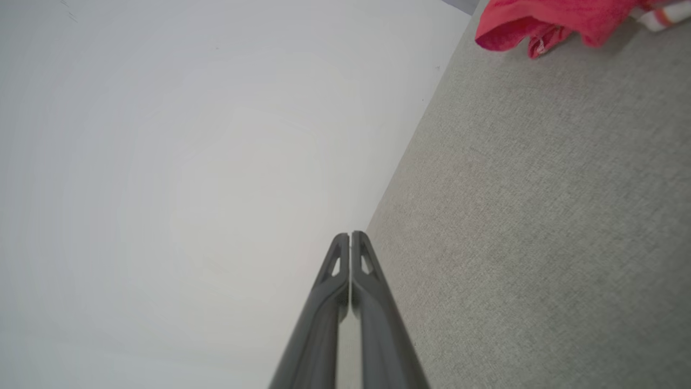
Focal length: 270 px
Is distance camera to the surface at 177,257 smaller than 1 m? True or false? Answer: true
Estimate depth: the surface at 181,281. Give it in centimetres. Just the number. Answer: 66
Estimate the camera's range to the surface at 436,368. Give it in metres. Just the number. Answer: 0.21
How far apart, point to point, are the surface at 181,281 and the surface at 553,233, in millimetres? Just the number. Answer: 752
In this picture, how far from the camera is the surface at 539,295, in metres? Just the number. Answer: 0.15
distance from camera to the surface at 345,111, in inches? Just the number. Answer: 22
